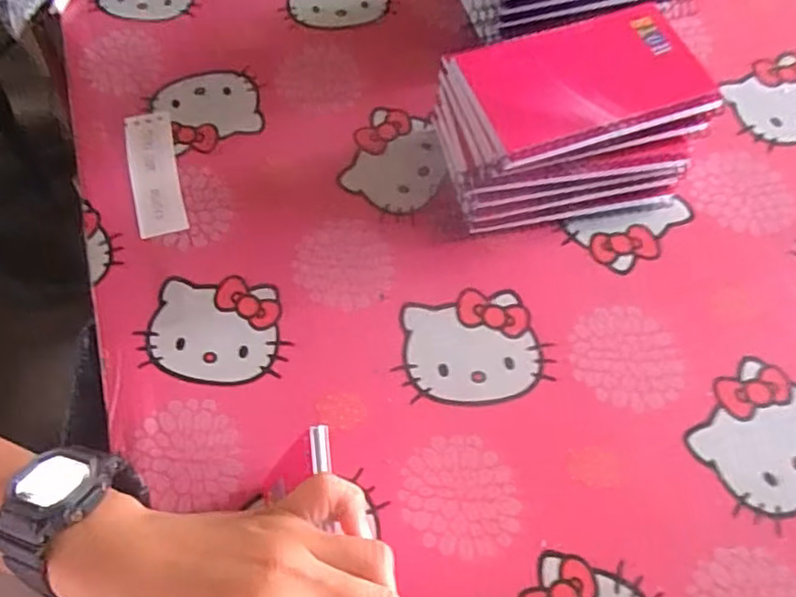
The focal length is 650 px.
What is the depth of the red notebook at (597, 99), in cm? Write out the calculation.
Opposite edges: (457, 122), (696, 58)
Physical size ≈ 14.2 cm
Size in the image = √((696 - 457)² + (122 - 58)²) = 247 px
Depth = focal length · physical size / size in the image = 650 · 14.2 / 247 = 37.4 cm
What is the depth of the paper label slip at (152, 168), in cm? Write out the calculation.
Opposite edges: (143, 114), (165, 236)
Physical size ≈ 8.5 cm
Size in the image = √((165 - 143)² + (236 - 114)²) = 124 px
Depth = focal length · physical size / size in the image = 650 · 8.5 / 124 = 44.6 cm
